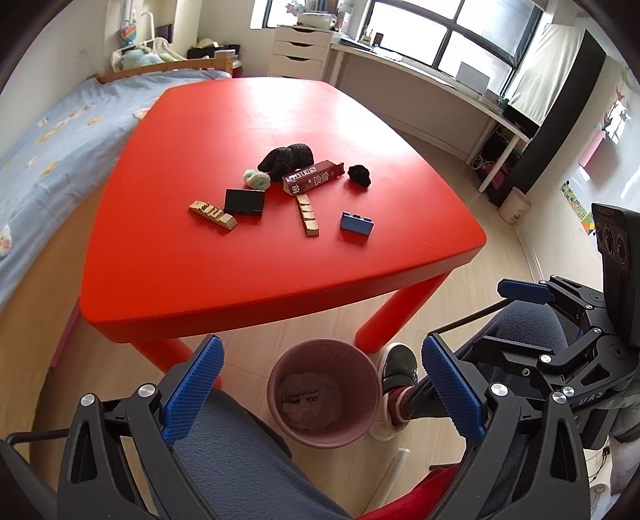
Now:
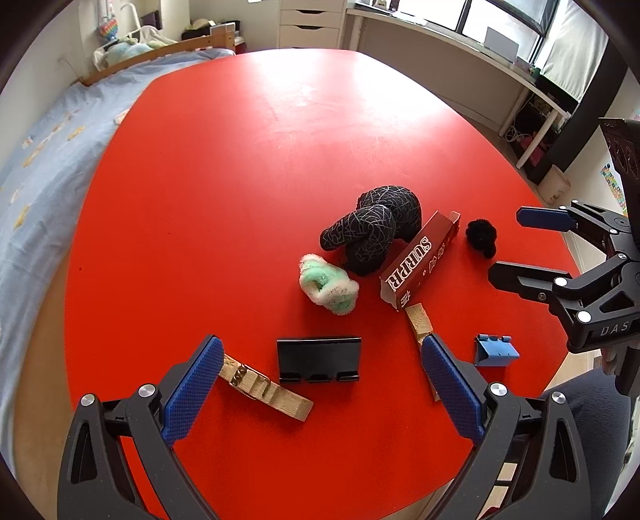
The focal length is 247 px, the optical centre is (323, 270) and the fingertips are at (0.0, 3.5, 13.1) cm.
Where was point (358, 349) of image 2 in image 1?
[262, 196]
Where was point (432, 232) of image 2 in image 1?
[320, 166]
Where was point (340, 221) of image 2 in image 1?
[267, 155]
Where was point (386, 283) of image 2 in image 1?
[285, 180]
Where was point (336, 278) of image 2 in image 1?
[259, 172]
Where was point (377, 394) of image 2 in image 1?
[273, 225]
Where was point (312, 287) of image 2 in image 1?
[247, 176]
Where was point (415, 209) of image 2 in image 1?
[307, 152]
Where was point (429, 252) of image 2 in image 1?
[314, 172]
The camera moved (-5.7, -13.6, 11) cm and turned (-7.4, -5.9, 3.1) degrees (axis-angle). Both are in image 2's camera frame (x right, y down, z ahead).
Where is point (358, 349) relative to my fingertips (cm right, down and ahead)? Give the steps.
In image 1: (262, 196)
Lens distortion: small
Corrected for the turn = (262, 196) rotated by (7.4, 5.9, -3.1) degrees = (281, 165)
Disparity in y = 165 - 349 = -184 px
Pixels from centre = 165 - 270 = -105 px
Depth = (focal length * move down - pixels from centre * move ahead) / disparity = (247 * (-13.6) - (-105) * 11) / (-184) = (-3359.2 - (-1155)) / (-184) = -2204.2 / (-184) = 12.0 cm
Right of the camera ≈ 1.8 cm
Down from the camera ≈ 4.0 cm
Offset = (right, down, depth) - fingertips = (1.8, 4.0, 12.0) - (0.0, 3.5, 13.1) = (1.8, 0.5, -1.1) cm
Is that point where the fingertips would close? yes
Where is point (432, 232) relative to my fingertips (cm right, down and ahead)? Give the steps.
In image 1: (320, 166)
Lens distortion: too large to triangulate
Depth ≈ 15.1 cm
Right of the camera ≈ 7.3 cm
Down from the camera ≈ -2.5 cm
Offset = (right, down, depth) - fingertips = (7.3, -2.5, 15.1) - (0.0, 3.5, 13.1) = (7.3, -6.0, 2.0) cm
Is that point where the fingertips would close? no
